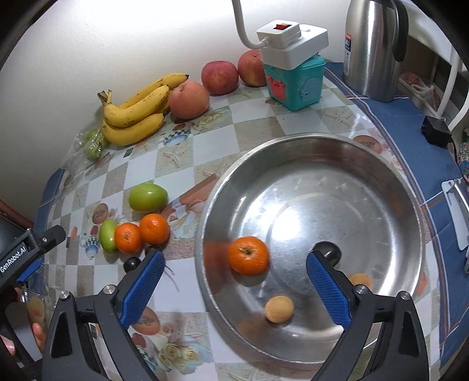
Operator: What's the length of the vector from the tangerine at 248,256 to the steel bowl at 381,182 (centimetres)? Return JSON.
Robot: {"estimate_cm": 16.8}
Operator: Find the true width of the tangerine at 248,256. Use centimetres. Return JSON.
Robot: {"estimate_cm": 3.7}
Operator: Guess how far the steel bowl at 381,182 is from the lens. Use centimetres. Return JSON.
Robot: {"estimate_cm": 15.1}
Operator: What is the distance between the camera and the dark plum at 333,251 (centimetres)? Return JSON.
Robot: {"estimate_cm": 13.5}
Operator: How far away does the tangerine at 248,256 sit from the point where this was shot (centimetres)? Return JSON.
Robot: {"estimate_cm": 14.8}
